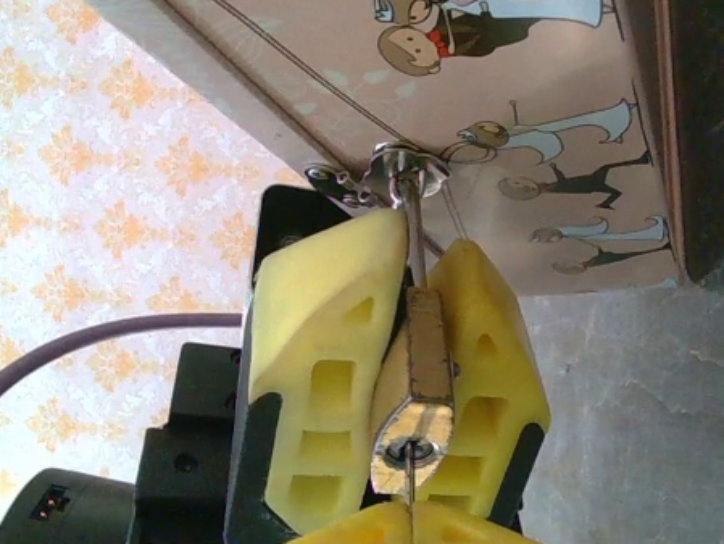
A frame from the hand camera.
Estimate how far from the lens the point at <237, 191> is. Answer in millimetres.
666 mm
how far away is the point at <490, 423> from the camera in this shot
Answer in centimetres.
12 cm
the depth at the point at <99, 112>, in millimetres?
674 mm
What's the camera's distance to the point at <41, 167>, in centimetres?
68 cm
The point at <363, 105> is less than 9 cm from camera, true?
no
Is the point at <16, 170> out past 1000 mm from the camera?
no
